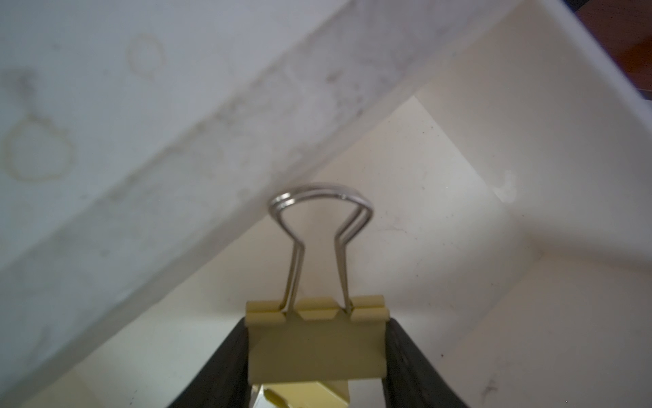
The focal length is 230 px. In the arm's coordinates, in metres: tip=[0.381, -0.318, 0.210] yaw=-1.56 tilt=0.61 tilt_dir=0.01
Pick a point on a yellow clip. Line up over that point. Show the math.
Yellow clip: pixel (314, 353)
Going straight down, the gripper lands at: (321, 330)
Gap right in the picture: about -0.003 m
Gap up in the picture: about -0.005 m
Picture right, in the arm's axes = (cos(yaw), sin(yaw)) = (cos(-1.56), sin(-1.56)) = (0.011, -1.000)
Picture up, in the arm's axes = (-sin(yaw), cos(yaw)) = (1.000, 0.011)
Move = gap right * picture right + gap up * picture up = -0.003 * (0.011, -1.000) + (-0.005) * (1.000, 0.011) = (-0.005, 0.003) m
Goal = tip + move = (0.381, -0.318) + (-0.005, 0.003) = (0.376, -0.315) m
Length of the move = sqrt((-0.005)^2 + 0.003^2) = 0.006 m
Lined up before moving (within 0.02 m)? 0.006 < 0.02, so yes
